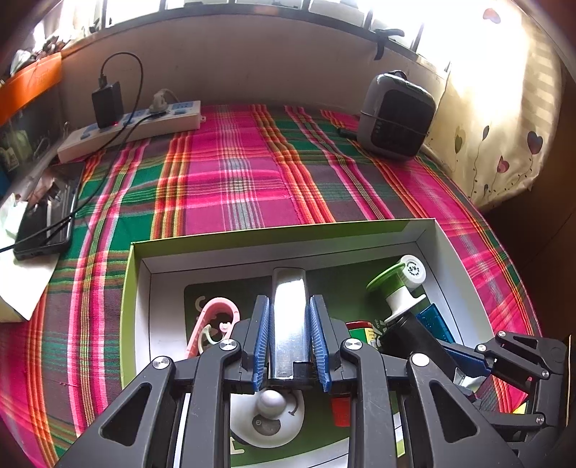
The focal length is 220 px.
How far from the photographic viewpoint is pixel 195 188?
0.193 meters

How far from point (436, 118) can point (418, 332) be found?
0.567 metres

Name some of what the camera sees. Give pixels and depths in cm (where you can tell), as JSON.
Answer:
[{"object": "pink clip", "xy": [203, 322], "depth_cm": 10.8}, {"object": "dark phone", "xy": [47, 216]}, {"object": "flat silver metal bar", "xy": [289, 324], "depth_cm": 11.6}, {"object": "grey heater", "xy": [396, 115], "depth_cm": 25.5}, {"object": "charger", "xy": [107, 106]}]

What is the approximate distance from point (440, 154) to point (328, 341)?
0.622 metres

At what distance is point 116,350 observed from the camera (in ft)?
0.322

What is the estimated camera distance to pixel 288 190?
0.702 ft

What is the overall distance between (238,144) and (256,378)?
26.5 cm

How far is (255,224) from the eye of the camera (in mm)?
180

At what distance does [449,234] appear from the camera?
22.8cm

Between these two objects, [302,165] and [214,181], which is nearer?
[214,181]

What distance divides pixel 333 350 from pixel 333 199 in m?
0.170

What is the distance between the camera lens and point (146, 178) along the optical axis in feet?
0.632

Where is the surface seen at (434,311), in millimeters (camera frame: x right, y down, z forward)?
(112, 50, 137)

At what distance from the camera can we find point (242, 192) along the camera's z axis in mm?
202

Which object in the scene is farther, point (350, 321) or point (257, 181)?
point (257, 181)

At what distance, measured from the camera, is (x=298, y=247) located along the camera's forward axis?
0.151 metres

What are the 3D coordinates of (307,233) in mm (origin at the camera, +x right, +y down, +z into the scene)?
(13, -7, 144)
